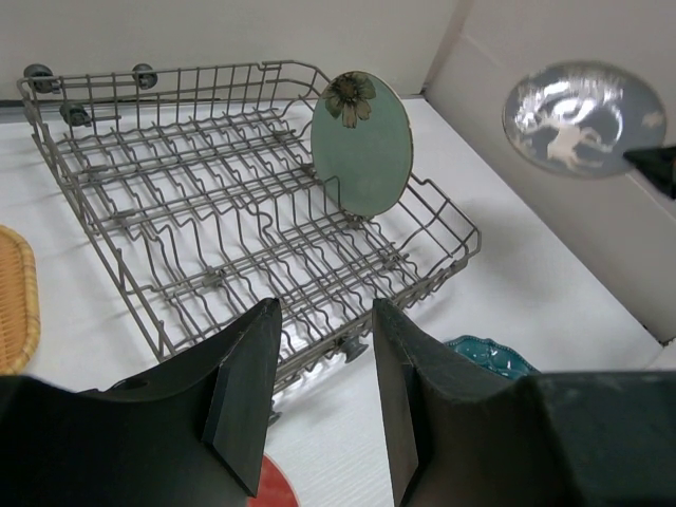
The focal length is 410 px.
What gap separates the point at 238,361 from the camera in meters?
0.089

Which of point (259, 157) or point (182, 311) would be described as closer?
point (182, 311)

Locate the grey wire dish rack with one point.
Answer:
(190, 180)

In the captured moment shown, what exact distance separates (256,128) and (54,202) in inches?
12.72

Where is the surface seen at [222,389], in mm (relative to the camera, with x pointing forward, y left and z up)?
(77, 22, -24)

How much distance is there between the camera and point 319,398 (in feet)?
1.463

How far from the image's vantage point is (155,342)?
0.424m

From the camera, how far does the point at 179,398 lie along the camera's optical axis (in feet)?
0.202

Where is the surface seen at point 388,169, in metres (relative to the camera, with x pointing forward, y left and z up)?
(0.546, -0.063, 0.118)

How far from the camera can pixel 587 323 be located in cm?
67.2

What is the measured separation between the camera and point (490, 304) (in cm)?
62.0

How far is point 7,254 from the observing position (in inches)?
16.20

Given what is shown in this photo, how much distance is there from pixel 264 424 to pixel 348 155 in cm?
51.5

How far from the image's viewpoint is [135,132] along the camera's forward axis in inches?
23.24

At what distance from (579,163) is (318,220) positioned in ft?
1.200

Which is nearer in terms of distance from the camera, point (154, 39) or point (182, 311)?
point (182, 311)

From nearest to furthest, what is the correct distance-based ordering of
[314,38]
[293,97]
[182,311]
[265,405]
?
[265,405], [182,311], [314,38], [293,97]

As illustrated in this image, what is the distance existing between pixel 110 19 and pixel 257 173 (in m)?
0.274
